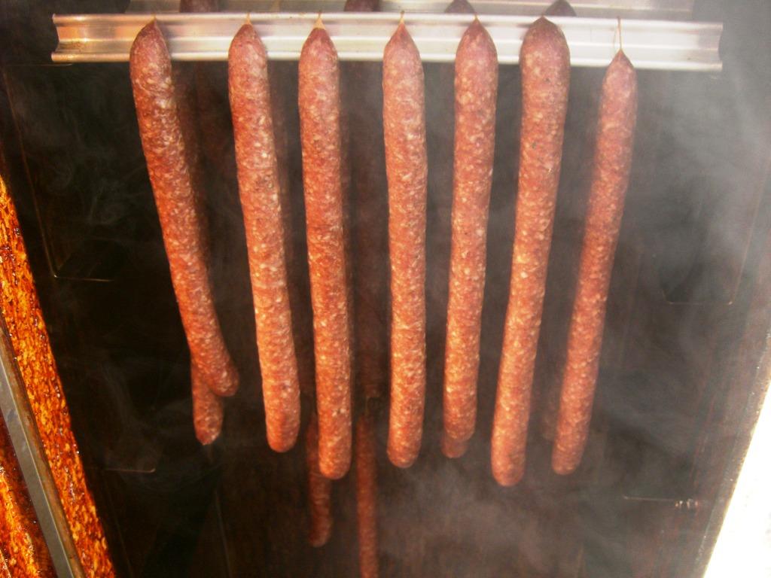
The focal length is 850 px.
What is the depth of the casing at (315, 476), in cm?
115.8
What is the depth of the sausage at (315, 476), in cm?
115.8
